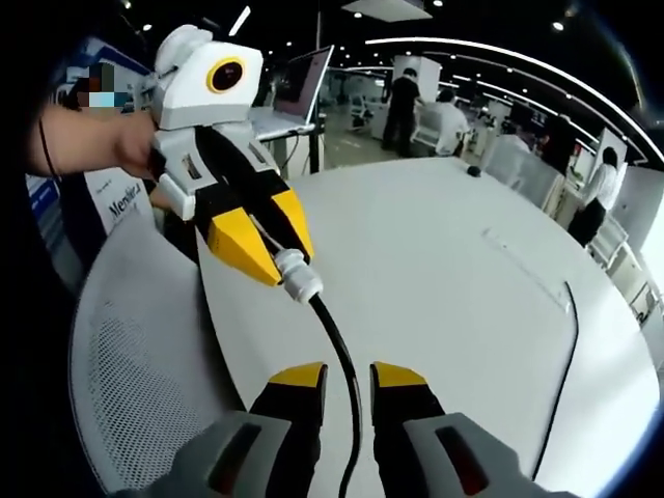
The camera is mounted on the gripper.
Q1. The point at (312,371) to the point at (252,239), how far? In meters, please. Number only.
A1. 0.074

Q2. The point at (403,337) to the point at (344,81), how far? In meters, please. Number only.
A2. 5.599

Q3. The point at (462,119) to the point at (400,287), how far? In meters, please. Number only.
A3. 2.862

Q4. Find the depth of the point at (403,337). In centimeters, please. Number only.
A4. 26.6

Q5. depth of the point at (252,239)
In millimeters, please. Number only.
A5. 111

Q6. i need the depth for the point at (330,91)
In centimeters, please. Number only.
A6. 409.1

